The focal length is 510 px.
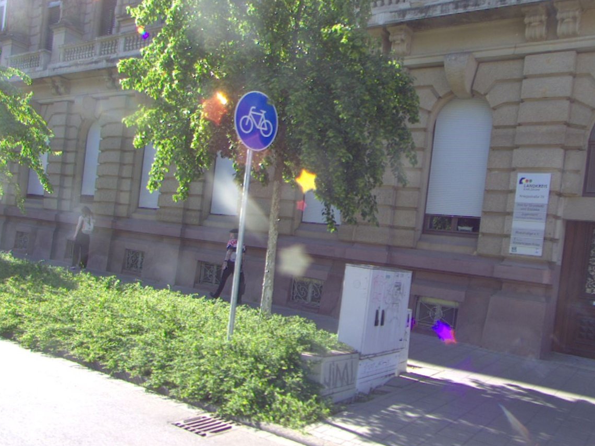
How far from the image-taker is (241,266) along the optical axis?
12531mm

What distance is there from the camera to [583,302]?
29.8 ft

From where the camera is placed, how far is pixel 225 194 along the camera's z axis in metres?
15.0

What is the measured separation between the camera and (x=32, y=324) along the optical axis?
7421mm

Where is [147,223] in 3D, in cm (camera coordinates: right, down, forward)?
(-457, 5, 1651)

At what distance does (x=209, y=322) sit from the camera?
687cm

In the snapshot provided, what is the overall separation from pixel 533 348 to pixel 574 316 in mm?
1147

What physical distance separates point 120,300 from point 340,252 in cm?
549

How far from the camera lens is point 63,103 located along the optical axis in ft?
64.8

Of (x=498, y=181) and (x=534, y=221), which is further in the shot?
(x=498, y=181)

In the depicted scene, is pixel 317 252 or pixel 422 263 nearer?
pixel 422 263

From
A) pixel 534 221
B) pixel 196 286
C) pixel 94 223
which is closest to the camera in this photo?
pixel 534 221

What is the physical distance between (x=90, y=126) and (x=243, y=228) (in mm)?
8685

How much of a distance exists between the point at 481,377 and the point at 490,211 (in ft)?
12.5

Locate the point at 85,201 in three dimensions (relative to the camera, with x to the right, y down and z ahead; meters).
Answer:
(-7.54, -0.70, 19.54)

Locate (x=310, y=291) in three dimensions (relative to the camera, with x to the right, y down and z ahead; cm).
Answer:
(32, 161, 1248)

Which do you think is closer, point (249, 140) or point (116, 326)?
point (249, 140)

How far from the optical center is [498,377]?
7.18 meters

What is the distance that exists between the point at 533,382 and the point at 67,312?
6.63 meters

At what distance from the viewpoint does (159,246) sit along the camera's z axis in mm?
15872

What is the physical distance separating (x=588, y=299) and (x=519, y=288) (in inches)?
50.4

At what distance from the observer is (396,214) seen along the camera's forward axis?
1112cm

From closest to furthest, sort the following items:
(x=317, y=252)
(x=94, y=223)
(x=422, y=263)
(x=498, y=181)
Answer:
1. (x=498, y=181)
2. (x=422, y=263)
3. (x=317, y=252)
4. (x=94, y=223)
